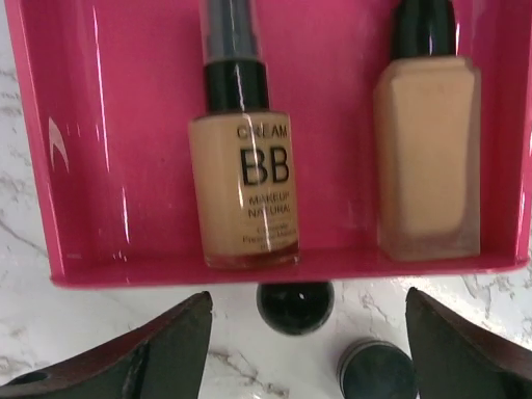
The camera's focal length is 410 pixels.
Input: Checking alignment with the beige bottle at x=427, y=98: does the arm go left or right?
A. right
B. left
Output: A.
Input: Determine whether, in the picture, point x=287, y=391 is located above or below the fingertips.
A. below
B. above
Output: A.
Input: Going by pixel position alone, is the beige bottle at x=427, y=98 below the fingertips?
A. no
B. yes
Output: A.
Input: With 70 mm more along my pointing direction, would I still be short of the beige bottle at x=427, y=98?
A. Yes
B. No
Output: B.
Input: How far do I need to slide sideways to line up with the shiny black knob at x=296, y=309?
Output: left 4 mm
